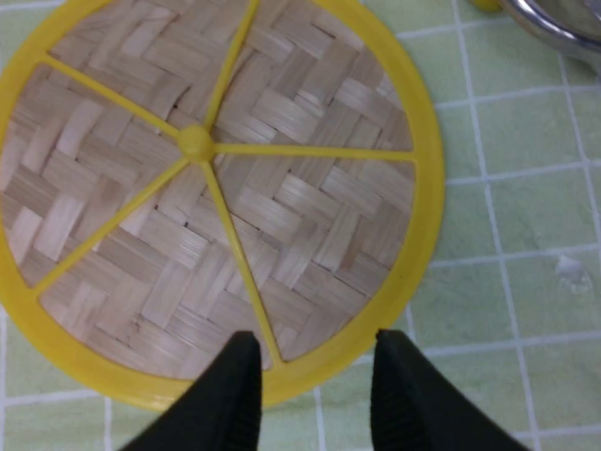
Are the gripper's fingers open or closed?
Open

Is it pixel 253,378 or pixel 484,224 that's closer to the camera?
Pixel 253,378, I think.

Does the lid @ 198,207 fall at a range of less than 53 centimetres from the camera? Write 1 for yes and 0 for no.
1

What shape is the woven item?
It is round, like a flat disc.

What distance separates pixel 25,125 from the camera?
25.9 centimetres or so.

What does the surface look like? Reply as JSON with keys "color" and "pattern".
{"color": "pale green", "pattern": "grid of white lines"}

